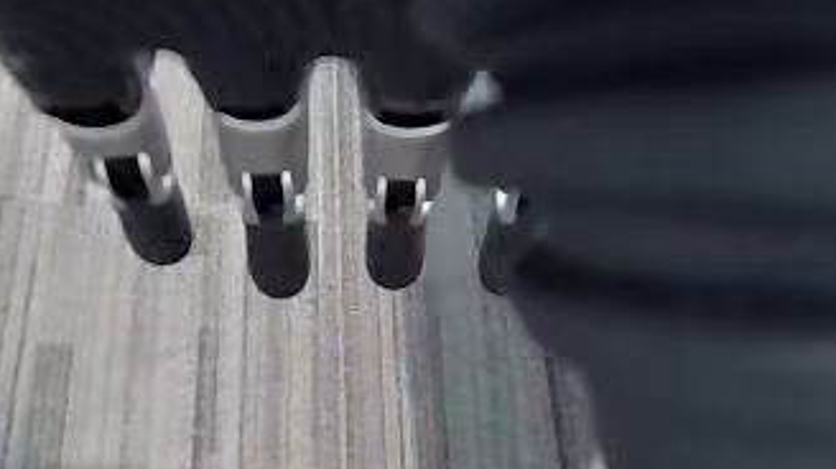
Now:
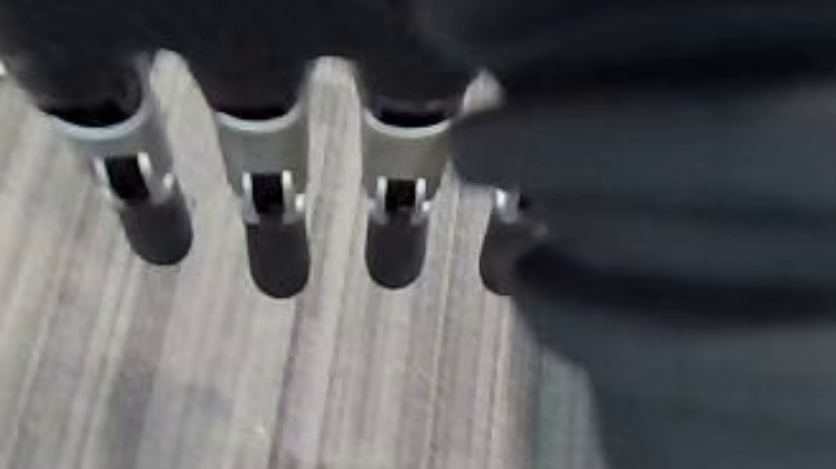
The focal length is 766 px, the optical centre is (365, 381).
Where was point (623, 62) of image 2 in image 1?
on the gripper
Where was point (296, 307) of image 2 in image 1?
[194, 444]
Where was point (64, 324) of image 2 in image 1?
out of view
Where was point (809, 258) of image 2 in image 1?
on the gripper
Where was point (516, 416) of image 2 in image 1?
out of view
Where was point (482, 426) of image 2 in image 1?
out of view
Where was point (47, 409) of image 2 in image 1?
out of view
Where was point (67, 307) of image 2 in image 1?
out of view
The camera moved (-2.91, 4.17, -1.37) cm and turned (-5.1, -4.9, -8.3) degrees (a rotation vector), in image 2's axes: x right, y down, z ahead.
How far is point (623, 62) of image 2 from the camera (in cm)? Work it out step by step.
Match in image 1: it moves with the camera, so can't triangulate
Estimated depth ~ 4.8 cm
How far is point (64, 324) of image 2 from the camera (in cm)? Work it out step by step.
Match in image 1: out of view, so can't triangulate
Estimated depth ~ 61.5 cm
